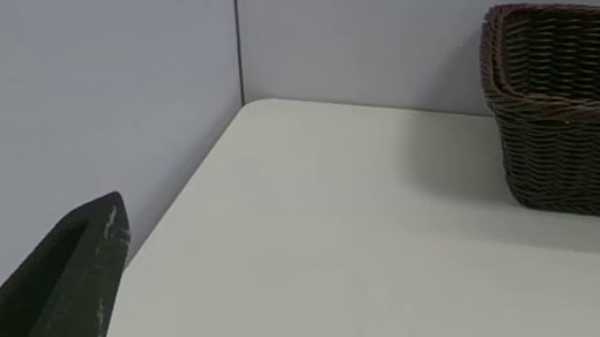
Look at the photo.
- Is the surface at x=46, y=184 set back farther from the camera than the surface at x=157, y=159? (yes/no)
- No.
